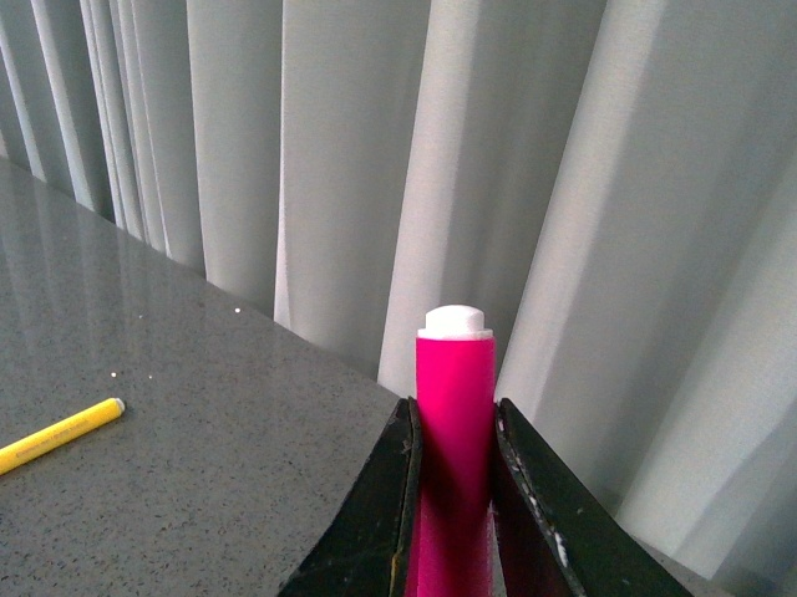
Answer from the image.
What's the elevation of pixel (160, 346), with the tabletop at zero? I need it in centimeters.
Roughly 0.0 cm.

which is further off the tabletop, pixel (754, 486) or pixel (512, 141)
Pixel (512, 141).

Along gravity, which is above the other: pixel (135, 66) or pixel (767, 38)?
Pixel (767, 38).

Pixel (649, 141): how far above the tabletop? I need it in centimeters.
Roughly 26.8 cm.

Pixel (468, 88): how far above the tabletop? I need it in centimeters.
Roughly 28.0 cm.

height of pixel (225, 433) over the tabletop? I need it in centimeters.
Roughly 0.0 cm.

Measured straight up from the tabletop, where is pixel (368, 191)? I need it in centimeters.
Roughly 18.1 cm.

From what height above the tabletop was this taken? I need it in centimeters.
Roughly 29.1 cm.

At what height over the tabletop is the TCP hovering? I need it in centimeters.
Roughly 22.7 cm.

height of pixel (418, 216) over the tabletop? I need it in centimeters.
Roughly 18.5 cm.

